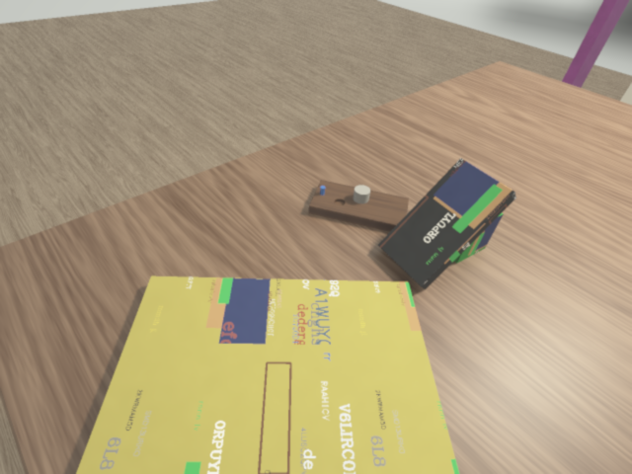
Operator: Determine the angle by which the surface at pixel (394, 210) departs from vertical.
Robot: ~90°
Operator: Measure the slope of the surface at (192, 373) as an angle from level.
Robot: ~0°
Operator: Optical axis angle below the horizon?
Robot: ~43°
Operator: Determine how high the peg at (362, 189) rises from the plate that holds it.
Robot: ~1.2 cm
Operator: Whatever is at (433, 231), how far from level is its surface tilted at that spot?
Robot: ~42°
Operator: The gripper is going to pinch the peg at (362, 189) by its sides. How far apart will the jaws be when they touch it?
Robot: ~1.7 cm
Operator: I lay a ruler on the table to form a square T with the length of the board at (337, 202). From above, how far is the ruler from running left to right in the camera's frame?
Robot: ~79°
